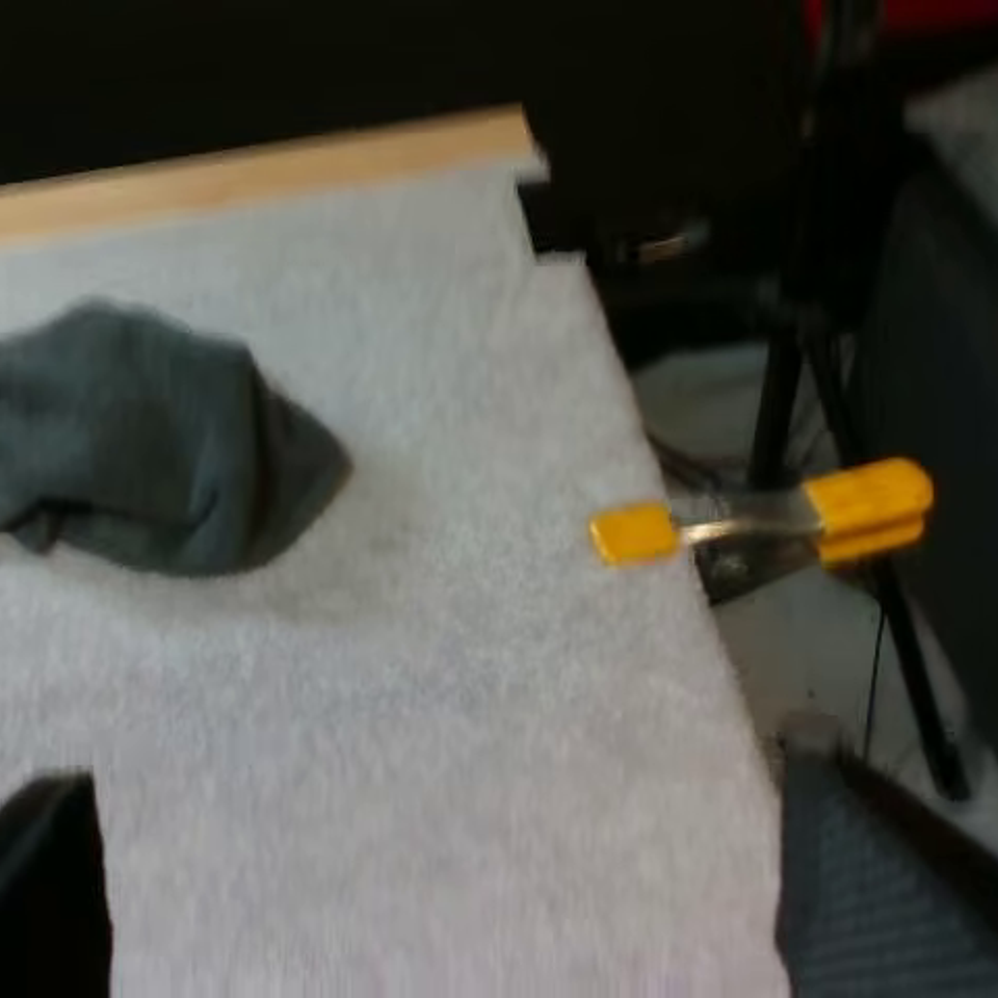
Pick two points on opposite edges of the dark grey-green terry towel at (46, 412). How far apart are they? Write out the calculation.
Actual size ≈ 10.0 cm
Edges: (42, 549), (49, 320)
Size in pixels = √((49 − 42)² + (549 − 320)²) = 229 px
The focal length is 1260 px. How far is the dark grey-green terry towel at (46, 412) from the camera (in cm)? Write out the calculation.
Distance = focal length × actual size ÷ size in pixels = 1260 × 10.0 ÷ 229 = 55.0 cm
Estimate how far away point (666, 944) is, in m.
0.418
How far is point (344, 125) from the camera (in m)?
0.832
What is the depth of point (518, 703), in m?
0.477
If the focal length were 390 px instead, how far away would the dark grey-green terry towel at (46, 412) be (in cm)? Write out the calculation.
Distance = focal length × actual size ÷ size in pixels = 390 × 10.0 ÷ 229 = 17.0 cm
